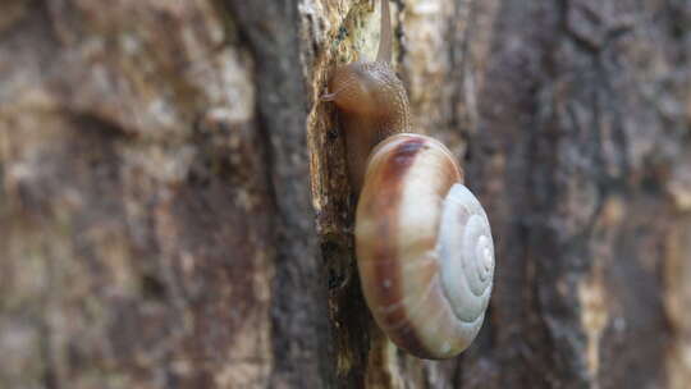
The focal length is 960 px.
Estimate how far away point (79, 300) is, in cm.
7.0
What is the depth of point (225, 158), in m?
0.078
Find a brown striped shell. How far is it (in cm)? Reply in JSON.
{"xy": [422, 248], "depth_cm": 8.8}
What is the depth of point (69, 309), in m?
0.070
